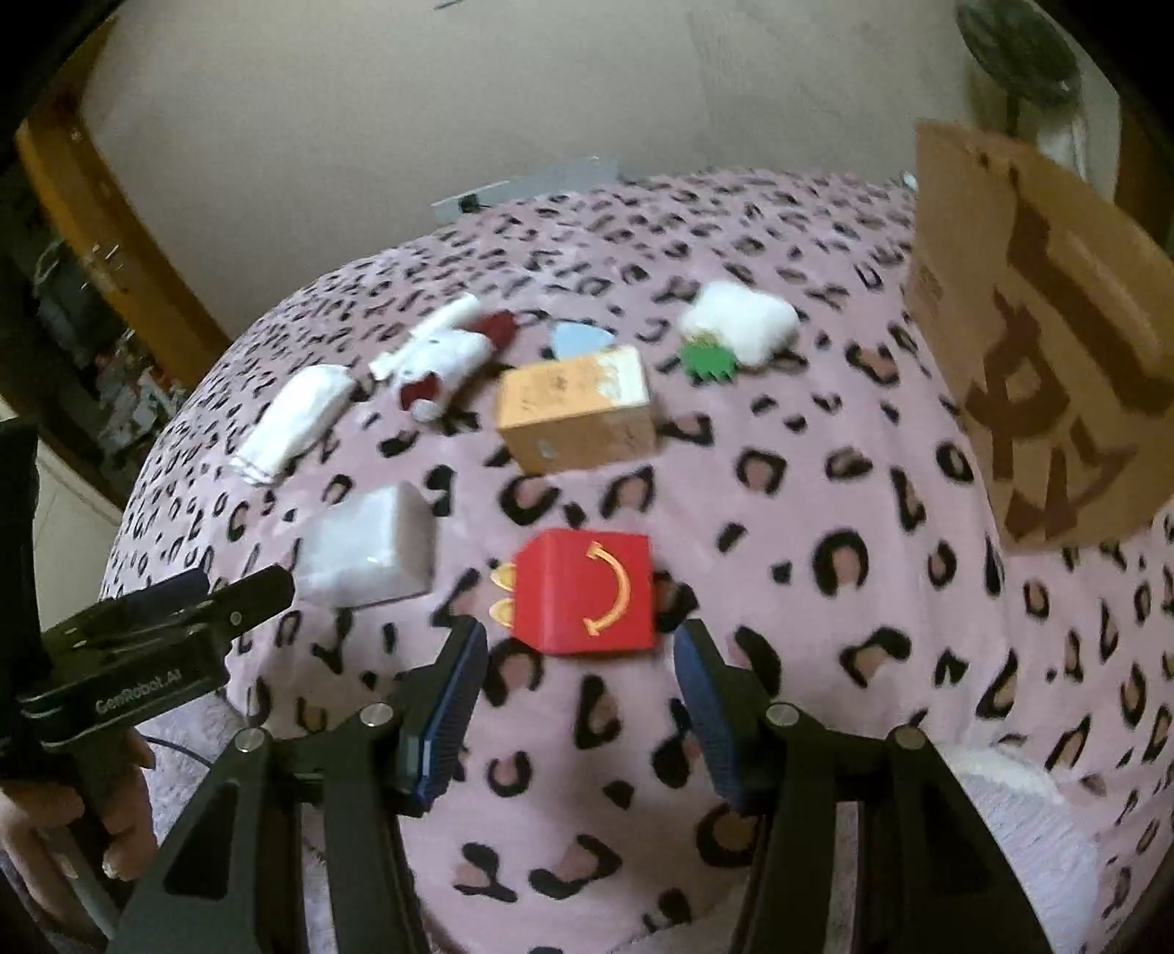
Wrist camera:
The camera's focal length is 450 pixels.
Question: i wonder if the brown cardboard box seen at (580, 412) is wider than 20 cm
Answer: No

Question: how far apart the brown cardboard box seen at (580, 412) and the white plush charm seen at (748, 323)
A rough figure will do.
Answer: About 13 cm

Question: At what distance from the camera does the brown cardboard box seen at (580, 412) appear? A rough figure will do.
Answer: About 22 cm

